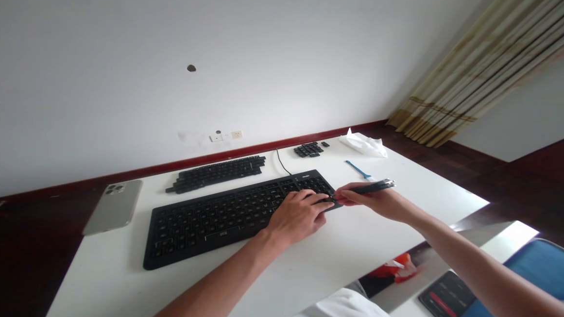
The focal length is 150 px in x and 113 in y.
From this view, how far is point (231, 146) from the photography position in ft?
4.833

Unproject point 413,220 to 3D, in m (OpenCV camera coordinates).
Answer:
(0.215, 0.133, 0.253)

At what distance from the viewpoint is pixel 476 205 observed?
1.290 feet

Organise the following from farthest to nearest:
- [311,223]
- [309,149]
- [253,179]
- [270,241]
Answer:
[309,149]
[253,179]
[311,223]
[270,241]

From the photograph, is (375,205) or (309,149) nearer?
(375,205)

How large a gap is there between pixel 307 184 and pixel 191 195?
0.303 metres

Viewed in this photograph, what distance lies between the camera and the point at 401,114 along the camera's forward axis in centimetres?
198.9

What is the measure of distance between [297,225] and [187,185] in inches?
12.41

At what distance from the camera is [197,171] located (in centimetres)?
44.0

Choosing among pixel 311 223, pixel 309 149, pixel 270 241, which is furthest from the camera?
pixel 309 149

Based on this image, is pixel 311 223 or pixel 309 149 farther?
pixel 309 149

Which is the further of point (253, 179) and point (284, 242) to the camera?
point (253, 179)

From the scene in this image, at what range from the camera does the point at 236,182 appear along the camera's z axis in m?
0.407

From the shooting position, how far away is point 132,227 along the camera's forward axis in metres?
0.313

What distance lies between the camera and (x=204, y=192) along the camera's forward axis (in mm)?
380

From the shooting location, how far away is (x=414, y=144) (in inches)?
70.79

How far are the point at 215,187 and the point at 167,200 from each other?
116mm

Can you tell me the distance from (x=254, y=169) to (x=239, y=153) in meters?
0.957

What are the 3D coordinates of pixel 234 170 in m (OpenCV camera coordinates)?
(-0.144, 0.049, 0.450)

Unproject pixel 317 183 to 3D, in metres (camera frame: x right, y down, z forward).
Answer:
(0.097, 0.090, 0.414)

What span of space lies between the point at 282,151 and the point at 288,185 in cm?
18.6

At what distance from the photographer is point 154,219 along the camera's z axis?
1.036 ft

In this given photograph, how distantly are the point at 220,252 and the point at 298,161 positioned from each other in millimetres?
355
